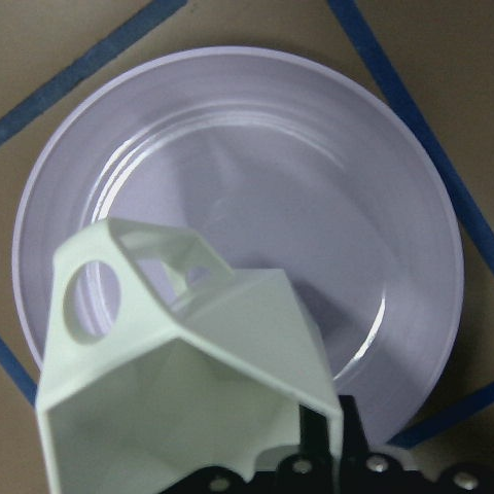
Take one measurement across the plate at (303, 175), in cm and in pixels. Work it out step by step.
Physical size: about 20.5 cm
Edge pixels: (27, 179), (463, 278)
Size in pixels = sqrt((463 - 27)^2 + (278 - 179)^2) = 447 px
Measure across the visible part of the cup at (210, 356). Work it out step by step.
Physical size: about 9.2 cm
Edge pixels: (43, 356), (325, 356)
Size in pixels = 325 - 43 = 282 px
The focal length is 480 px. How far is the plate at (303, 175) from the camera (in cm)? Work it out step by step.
Depth = focal length * physical size / size in pixels = 480 * 20.5 / 447 = 22.0 cm
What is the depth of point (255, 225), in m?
0.229
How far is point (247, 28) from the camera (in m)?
0.215
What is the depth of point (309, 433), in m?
0.131
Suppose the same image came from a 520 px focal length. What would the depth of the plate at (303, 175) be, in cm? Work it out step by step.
Depth = focal length * physical size / size in pixels = 520 * 20.5 / 447 = 23.8 cm
